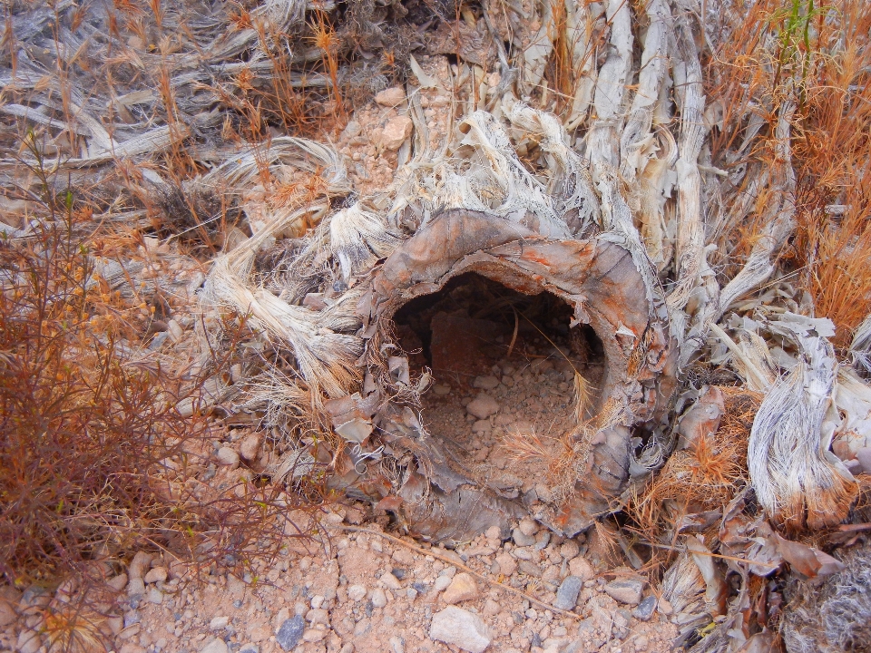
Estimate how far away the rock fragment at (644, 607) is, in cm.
72.0
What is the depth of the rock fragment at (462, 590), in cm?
71.8
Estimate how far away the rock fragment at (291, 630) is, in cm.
68.0
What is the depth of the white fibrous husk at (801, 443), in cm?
69.9
